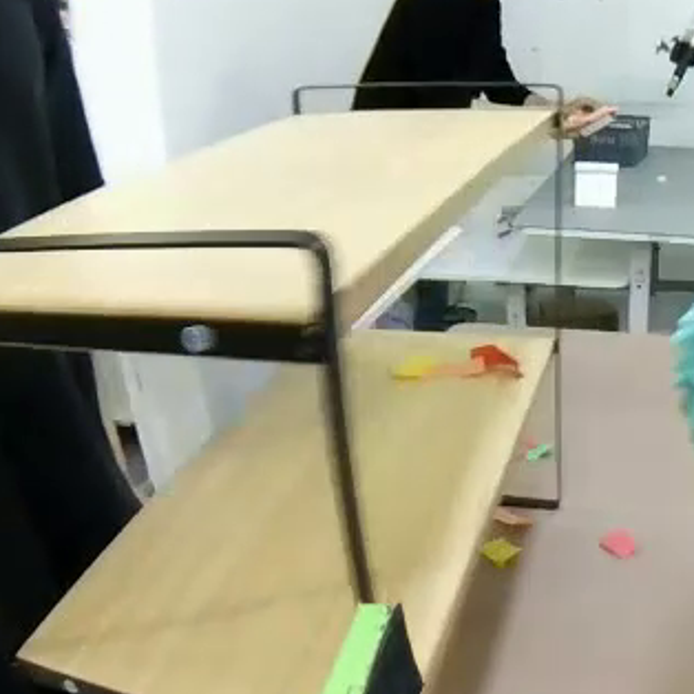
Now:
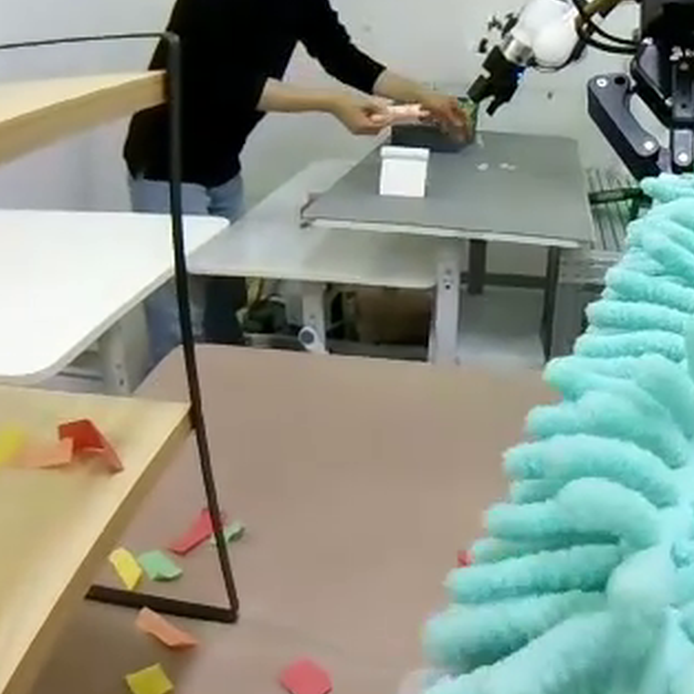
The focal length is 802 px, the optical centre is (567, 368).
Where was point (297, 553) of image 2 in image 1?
[595, 465]
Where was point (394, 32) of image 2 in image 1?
[559, 52]
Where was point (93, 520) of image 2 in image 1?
[517, 405]
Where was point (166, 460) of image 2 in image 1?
[545, 373]
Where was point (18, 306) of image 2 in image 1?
hidden
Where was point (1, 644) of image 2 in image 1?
[482, 469]
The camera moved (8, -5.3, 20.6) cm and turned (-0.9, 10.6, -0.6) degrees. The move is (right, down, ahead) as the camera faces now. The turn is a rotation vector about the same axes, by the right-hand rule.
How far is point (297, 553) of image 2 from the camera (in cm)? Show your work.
Match in image 1: (595, 465)
Lens distortion: too large to triangulate
Depth ≈ 54.3 cm
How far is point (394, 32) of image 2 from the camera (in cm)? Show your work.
Match in image 1: (559, 52)
Lens distortion: too large to triangulate
Depth ≈ 292.2 cm
